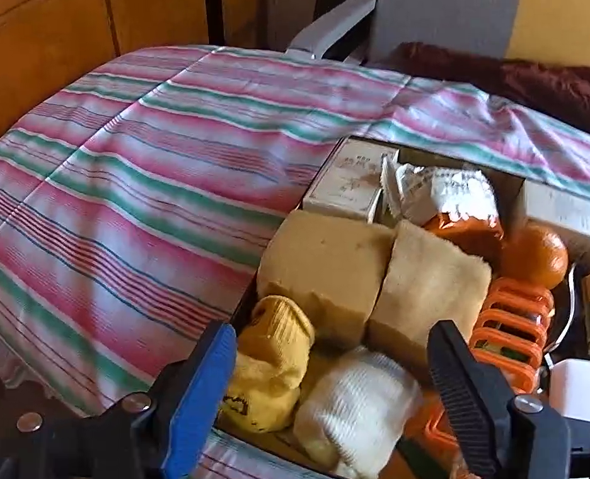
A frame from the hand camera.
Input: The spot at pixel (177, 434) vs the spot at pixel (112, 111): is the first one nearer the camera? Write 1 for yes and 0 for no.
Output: 1
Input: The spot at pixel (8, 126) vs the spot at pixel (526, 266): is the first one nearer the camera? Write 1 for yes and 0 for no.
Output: 0
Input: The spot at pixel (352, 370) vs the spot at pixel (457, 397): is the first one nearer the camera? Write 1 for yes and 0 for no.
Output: 0
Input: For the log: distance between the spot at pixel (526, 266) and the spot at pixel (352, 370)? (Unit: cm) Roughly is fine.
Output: 14cm
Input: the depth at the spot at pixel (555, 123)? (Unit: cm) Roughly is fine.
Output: 43cm
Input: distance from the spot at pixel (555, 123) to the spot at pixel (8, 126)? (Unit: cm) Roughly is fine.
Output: 93cm
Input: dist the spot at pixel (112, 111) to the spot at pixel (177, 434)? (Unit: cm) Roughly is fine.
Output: 51cm
